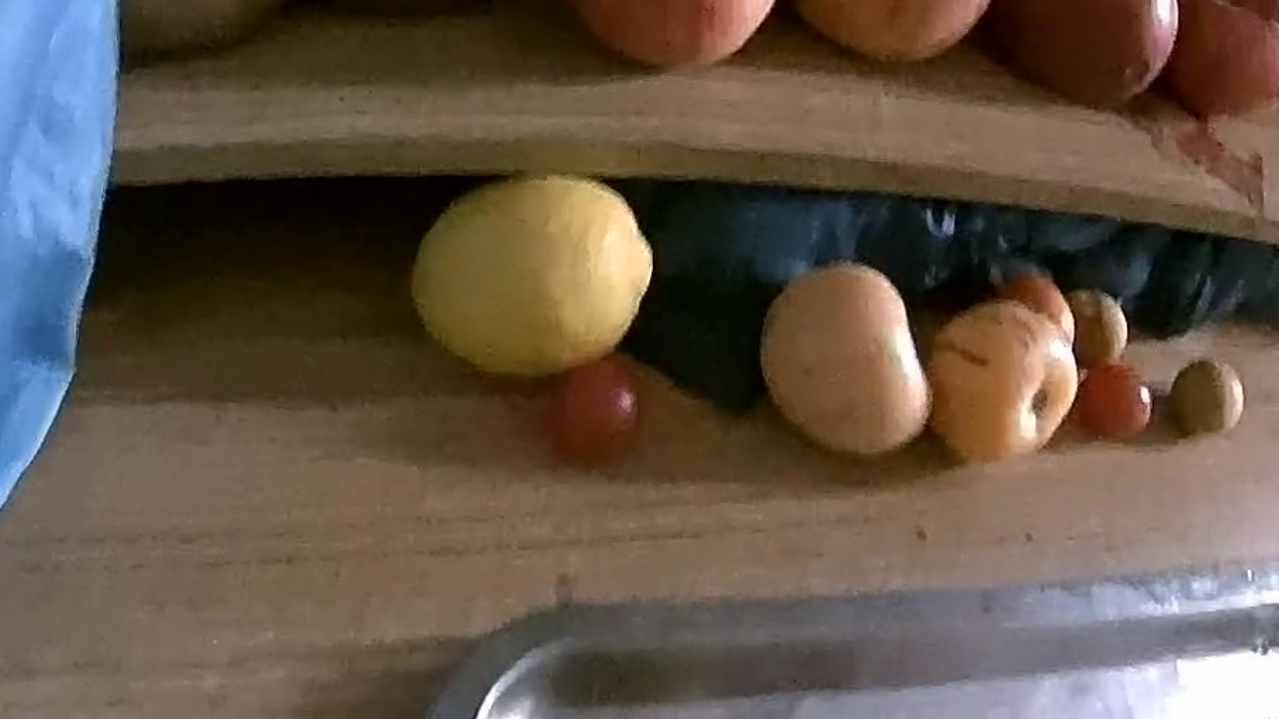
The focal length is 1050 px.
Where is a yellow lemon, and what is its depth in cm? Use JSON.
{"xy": [529, 275], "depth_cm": 25.6}
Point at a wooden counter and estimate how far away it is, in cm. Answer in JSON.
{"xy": [270, 549], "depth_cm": 25.9}
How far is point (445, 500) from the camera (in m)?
0.271
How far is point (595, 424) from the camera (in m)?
0.270
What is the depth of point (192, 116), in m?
0.248
